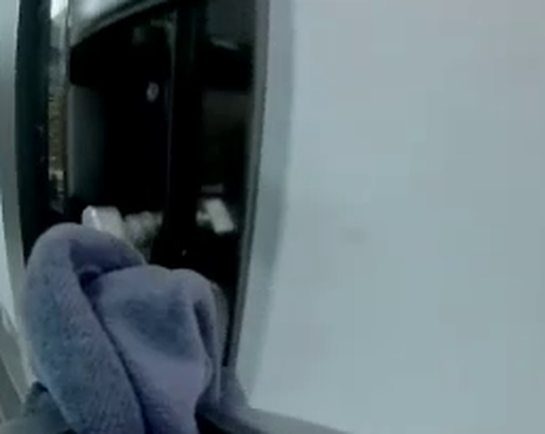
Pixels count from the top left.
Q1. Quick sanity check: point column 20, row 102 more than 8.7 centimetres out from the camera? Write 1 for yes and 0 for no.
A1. 1

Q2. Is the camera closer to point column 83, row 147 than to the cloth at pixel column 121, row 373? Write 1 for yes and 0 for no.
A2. 0

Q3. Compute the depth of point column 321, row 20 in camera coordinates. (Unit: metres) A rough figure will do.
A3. 0.11 metres

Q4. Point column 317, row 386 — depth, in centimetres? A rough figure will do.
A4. 13 centimetres

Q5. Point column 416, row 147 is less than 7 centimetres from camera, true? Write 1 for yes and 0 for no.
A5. 0

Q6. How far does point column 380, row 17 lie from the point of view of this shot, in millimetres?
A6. 100 millimetres

